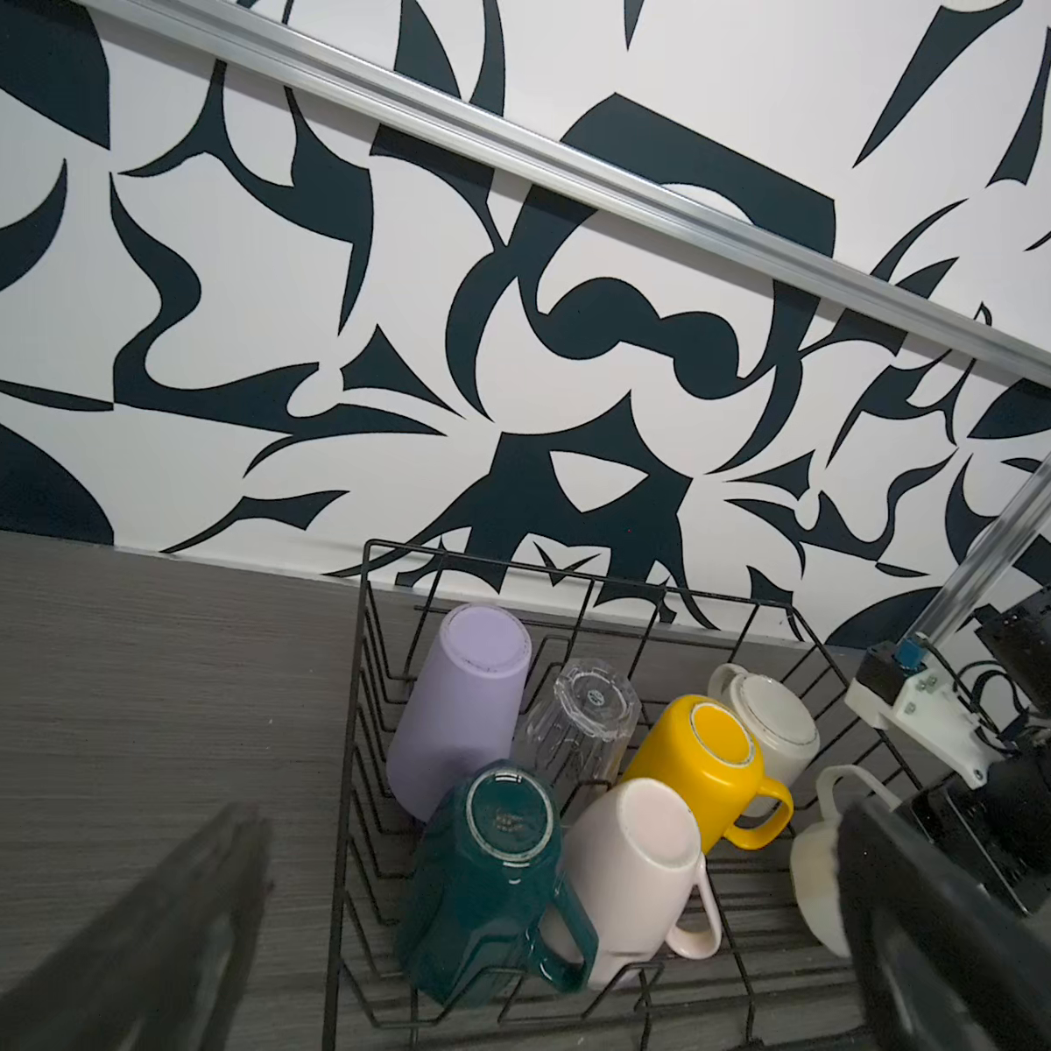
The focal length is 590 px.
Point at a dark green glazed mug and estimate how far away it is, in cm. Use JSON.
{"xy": [486, 885], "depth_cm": 28.4}
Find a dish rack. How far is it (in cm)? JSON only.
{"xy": [772, 994], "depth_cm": 40.2}
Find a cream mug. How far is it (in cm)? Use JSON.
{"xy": [632, 841], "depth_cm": 32.4}
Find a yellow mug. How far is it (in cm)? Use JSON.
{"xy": [696, 753], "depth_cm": 40.4}
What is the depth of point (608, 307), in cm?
55.1
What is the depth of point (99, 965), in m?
0.062
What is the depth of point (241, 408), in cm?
52.3
